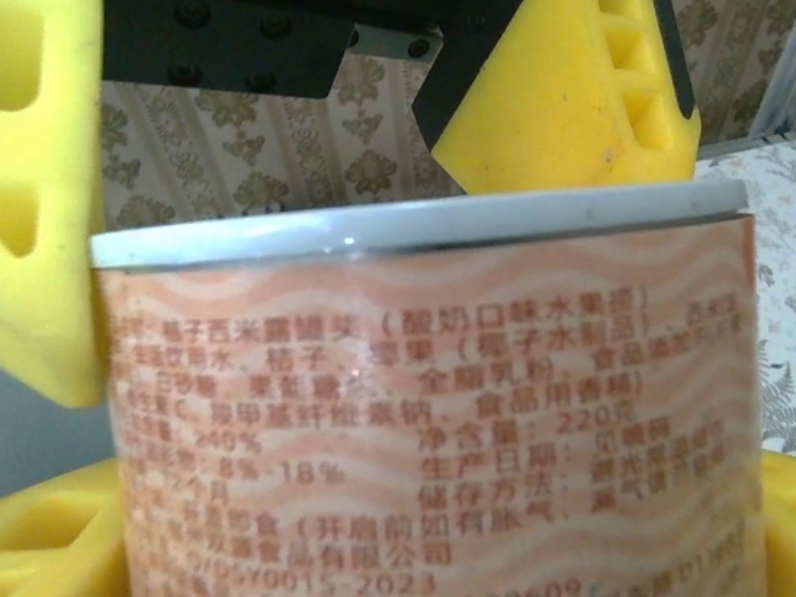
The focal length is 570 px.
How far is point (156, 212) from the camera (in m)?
0.699
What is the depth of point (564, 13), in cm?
10.0
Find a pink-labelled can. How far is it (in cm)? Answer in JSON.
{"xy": [461, 397], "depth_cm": 4.6}
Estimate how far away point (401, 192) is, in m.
0.781
